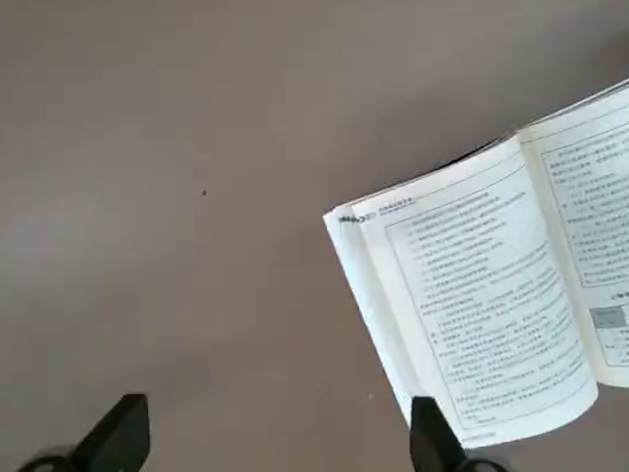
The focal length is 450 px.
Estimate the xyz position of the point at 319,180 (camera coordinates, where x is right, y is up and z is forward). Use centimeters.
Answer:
(0.4, 4.3, 35.3)

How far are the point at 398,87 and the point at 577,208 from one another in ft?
0.553

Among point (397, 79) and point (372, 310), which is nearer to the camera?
point (397, 79)

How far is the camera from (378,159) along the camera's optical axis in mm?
354

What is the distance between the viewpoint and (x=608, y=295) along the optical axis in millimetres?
364

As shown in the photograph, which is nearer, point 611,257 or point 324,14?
point 324,14

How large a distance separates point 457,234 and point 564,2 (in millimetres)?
196

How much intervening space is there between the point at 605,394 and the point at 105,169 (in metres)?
0.477

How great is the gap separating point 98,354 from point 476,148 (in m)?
0.351

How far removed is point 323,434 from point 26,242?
292mm

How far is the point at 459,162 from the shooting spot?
0.321m

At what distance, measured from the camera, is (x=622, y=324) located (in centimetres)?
36.7

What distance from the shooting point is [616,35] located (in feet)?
1.163

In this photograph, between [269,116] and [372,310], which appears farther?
[372,310]

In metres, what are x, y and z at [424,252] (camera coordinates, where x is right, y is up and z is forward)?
(0.082, -0.012, 0.335)

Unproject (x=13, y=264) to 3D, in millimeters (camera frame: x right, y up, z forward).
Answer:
(-238, -23, 343)

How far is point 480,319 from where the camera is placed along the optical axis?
0.345 m

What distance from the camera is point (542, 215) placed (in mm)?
353

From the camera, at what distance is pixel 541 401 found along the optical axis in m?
0.360

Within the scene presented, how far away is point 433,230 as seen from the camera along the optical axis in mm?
330
